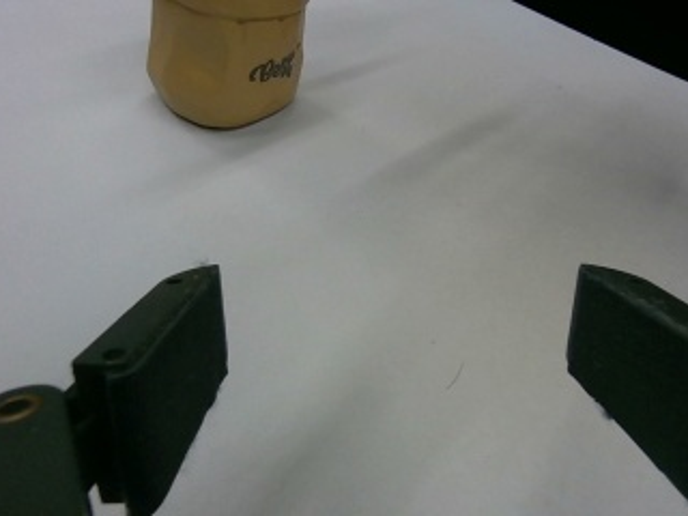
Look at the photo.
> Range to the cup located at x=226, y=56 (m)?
About 0.228 m.
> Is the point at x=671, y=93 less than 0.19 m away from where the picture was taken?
Nope.
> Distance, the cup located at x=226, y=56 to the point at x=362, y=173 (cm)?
About 8.8 cm.
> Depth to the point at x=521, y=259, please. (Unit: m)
About 0.229 m.
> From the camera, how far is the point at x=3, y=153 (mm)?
About 218 mm.
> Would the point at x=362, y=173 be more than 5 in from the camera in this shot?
Yep.
